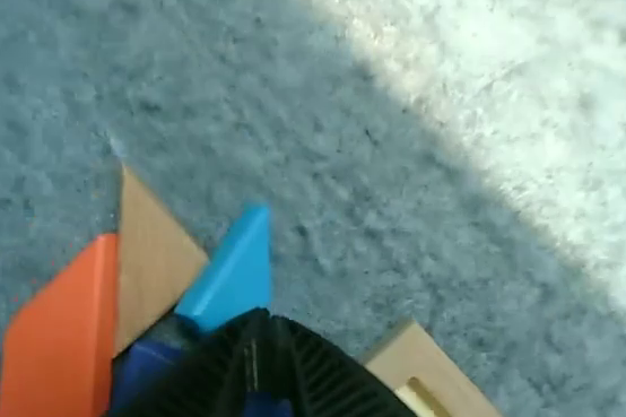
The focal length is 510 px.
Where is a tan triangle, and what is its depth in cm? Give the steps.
Position in the image: (155, 257)
Opposite edges: (118, 260), (203, 264)
Apparent size = sqrt((203 - 118)**2 + (264 - 260)**2) = 85 px
True size ~ 2.1 cm
Distance = focal length * true size / apparent size = 510 * 2.1 / 85 = 12.6 cm
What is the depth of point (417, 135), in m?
0.13
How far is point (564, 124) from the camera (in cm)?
13.2
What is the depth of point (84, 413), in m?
0.12
